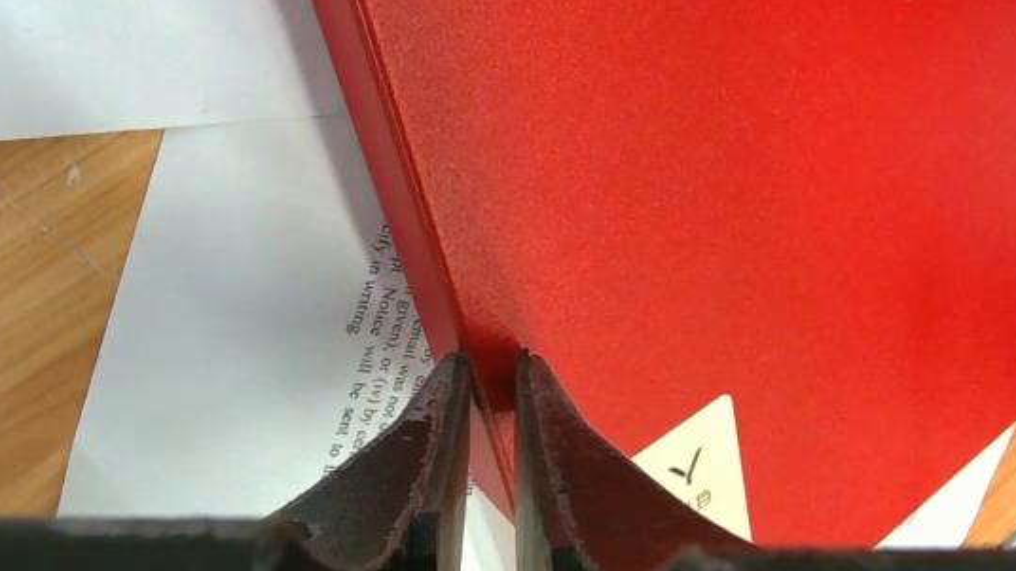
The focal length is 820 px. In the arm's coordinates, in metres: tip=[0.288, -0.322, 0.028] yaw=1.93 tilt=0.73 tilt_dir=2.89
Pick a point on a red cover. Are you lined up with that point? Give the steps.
Red cover: at (736, 44)
Spot straight below the gripper: (448, 337)
Error right in the picture: about 0.051 m
Error up in the picture: about 0.058 m
Picture right, in the arm's axes = (cos(yaw), sin(yaw)) = (cos(1.93), sin(1.93)) = (-0.352, 0.936)
Picture up, in the arm's axes = (-sin(yaw), cos(yaw)) = (-0.936, -0.352)
Move = error right * picture right + error up * picture up = 0.051 * (-0.352, 0.936) + 0.058 * (-0.936, -0.352) = (-0.072, 0.027) m
Target = tip + move = (0.288, -0.322) + (-0.072, 0.027) = (0.216, -0.295) m
Distance to move = sqrt((-0.072)^2 + 0.027^2) = 0.077 m
Lined up (within 0.02 m)? 0.077 >= 0.02, so no
